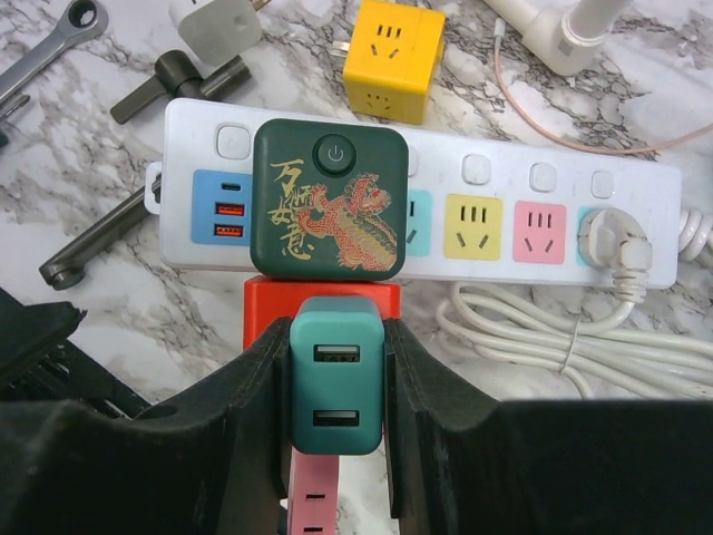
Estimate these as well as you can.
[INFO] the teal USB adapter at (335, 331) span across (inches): 1.0
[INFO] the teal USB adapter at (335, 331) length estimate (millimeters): 45
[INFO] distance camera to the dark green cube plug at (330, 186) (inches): 6.0
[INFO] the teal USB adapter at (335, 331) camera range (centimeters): 11.8
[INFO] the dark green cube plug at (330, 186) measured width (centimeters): 5.4
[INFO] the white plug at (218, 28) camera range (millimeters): 327
